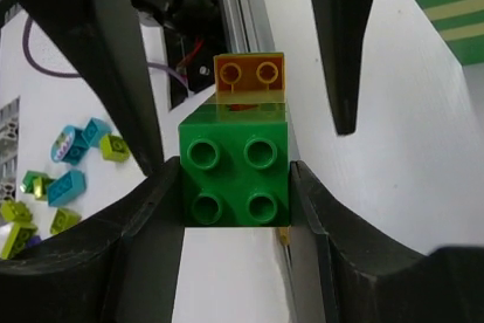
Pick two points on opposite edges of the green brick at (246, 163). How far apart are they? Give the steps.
Actual size ≈ 3.1 cm
Edge pixels: (181, 165), (288, 163)
Apparent size = sqrt((288 - 181)^2 + (165 - 163)^2) = 107 px
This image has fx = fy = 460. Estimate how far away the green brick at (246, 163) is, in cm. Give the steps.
Distance = focal length * actual size / apparent size = 460 * 3.1 / 107 = 13.3 cm
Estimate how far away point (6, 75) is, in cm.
91.9
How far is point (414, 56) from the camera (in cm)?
42.4
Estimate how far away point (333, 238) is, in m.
0.08
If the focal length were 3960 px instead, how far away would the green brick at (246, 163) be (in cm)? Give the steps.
Distance = focal length * actual size / apparent size = 3960 * 3.1 / 107 = 114.7 cm
